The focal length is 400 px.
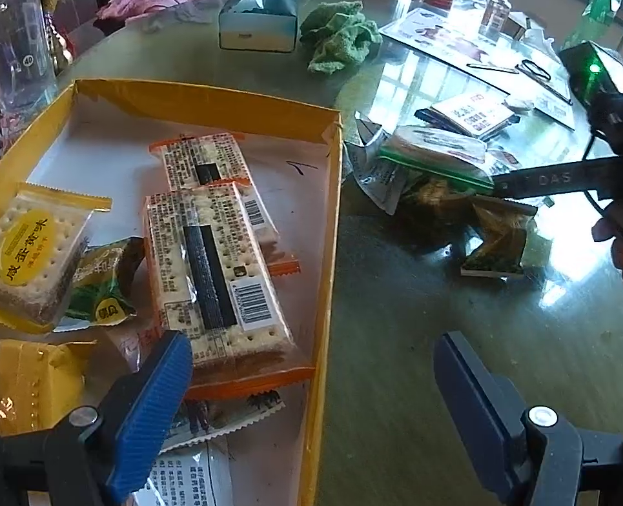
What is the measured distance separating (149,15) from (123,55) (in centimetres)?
12.9

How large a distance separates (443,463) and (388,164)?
215 mm

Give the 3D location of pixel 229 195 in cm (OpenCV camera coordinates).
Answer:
(-4.6, -3.2, 21.7)

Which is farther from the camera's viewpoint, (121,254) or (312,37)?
(312,37)

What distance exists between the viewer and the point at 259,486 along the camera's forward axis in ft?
0.542

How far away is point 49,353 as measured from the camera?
5.96 inches

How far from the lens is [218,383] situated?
164 millimetres

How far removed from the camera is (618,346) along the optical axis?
27.8 centimetres

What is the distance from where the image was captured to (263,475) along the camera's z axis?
0.169m

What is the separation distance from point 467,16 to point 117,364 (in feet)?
2.856

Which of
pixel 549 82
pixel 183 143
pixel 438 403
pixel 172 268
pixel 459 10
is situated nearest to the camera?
pixel 172 268

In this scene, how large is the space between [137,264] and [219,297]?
58mm

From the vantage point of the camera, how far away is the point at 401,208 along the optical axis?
1.005 ft

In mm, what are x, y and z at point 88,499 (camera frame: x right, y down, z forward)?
(-39, 44, 52)

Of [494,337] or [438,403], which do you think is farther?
[494,337]

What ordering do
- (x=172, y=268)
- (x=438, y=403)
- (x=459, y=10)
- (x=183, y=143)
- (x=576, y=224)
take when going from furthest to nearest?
(x=459, y=10), (x=576, y=224), (x=183, y=143), (x=438, y=403), (x=172, y=268)

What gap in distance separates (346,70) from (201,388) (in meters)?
0.382

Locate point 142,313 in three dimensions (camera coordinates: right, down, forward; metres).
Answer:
(-0.084, 0.031, 0.186)

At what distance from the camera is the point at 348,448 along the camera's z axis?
215 millimetres

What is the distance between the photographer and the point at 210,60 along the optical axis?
15.45 inches

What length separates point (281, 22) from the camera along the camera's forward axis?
1.262 ft

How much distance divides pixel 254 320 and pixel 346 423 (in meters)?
0.100

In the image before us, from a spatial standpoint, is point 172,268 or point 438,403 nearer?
point 172,268
